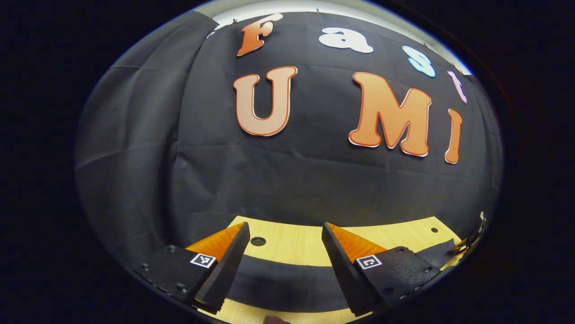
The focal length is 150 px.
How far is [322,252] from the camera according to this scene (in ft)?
1.103

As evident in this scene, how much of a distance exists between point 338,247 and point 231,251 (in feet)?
0.274

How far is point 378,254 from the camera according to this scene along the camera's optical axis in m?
0.063

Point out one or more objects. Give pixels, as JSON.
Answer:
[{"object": "metal clip", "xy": [481, 220]}, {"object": "dark band", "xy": [287, 281]}]

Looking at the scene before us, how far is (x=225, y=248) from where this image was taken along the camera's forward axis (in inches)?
3.42

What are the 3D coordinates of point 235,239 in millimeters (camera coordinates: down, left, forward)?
(72, 44, 101)

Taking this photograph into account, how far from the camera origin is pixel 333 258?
0.093 metres

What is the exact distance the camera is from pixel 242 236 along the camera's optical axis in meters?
0.117

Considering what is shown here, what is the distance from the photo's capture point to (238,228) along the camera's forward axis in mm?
124

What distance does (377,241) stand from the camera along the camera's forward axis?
371 millimetres

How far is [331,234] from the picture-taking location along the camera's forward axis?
11.1cm

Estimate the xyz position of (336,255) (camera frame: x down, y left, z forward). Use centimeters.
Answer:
(8.3, -4.0, 9.0)
